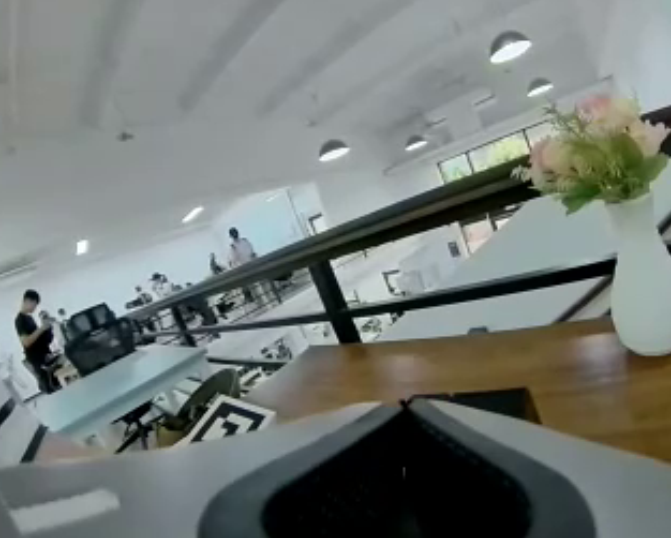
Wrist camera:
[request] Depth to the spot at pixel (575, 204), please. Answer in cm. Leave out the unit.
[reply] 31.5
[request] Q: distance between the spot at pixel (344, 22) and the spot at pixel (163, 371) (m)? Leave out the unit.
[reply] 4.609
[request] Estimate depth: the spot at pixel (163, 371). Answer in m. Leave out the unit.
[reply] 1.657
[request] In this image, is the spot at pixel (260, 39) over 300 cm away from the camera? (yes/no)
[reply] yes
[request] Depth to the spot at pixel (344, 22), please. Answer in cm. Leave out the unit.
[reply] 386.3
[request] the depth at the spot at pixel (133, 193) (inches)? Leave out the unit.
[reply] 194.3
